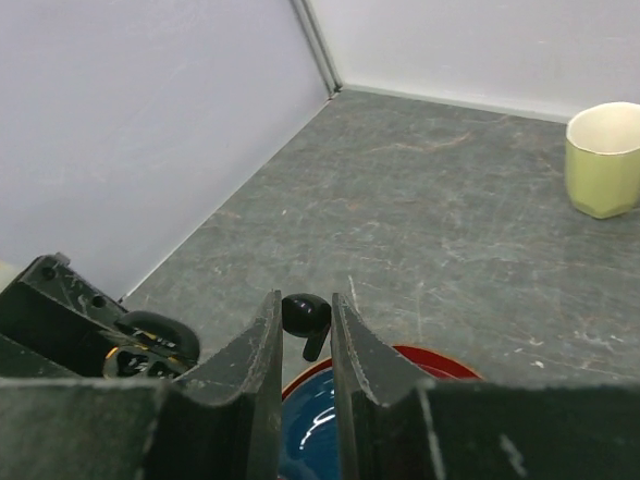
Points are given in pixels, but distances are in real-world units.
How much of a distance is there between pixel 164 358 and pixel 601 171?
17.75 inches

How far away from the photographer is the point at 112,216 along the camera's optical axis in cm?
76.7

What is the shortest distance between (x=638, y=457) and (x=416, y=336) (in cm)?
48.6

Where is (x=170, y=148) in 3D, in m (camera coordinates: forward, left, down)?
(0.795, 0.281, -0.171)

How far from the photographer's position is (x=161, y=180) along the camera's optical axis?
80.5 centimetres

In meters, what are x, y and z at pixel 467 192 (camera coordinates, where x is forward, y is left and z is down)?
(0.608, -0.210, -0.068)

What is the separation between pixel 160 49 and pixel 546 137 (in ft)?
2.084

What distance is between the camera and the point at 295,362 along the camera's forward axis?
537 mm

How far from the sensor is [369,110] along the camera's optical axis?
2.744 ft

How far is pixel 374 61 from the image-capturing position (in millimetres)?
849

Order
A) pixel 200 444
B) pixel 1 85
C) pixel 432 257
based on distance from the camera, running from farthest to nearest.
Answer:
pixel 1 85 > pixel 432 257 > pixel 200 444

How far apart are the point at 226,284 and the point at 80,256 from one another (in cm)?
29.6

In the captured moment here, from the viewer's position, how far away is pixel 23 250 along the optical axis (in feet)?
2.253

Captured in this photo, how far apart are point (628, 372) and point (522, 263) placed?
153 millimetres

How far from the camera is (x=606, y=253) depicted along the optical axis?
1.557ft

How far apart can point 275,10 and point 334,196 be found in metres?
0.414

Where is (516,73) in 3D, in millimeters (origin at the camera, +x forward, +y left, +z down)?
(656, -302, -256)

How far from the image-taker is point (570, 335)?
43.4cm

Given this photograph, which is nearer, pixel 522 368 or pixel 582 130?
pixel 522 368

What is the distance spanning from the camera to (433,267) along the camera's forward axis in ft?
1.803

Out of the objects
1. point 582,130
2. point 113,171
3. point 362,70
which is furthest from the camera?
point 362,70

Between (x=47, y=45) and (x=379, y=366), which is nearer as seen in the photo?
(x=379, y=366)
